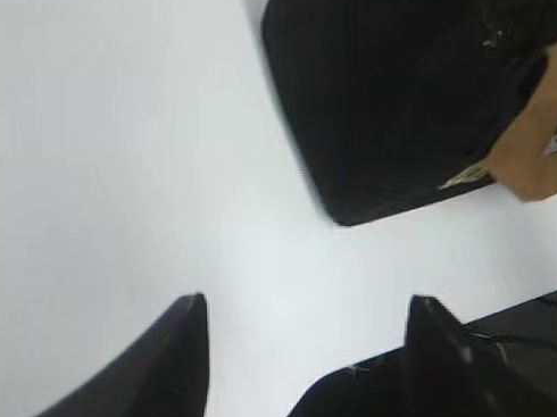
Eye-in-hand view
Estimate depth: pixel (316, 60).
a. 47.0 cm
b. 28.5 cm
b.

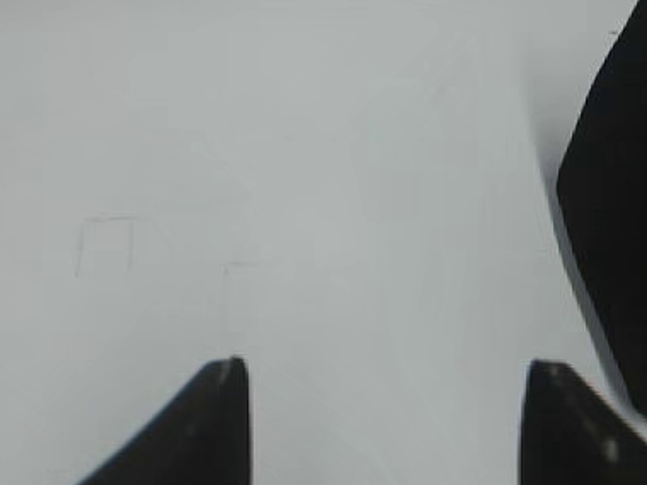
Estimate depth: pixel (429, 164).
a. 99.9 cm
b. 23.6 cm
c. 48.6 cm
c.

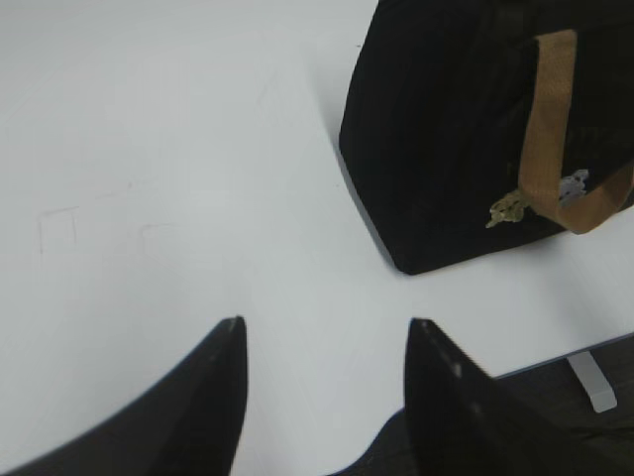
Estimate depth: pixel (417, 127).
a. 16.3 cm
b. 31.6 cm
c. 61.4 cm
b.

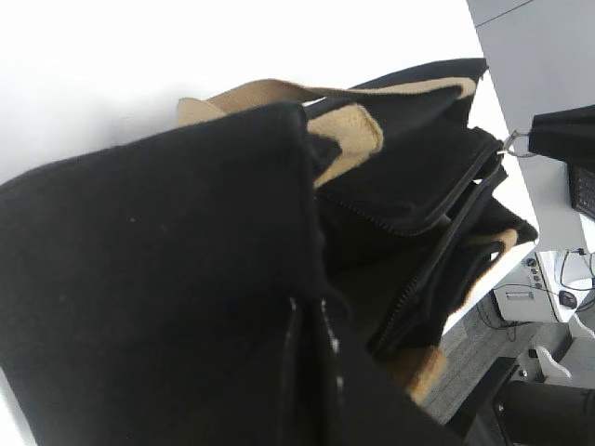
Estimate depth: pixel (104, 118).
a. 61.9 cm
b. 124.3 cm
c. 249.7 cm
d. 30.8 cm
d.

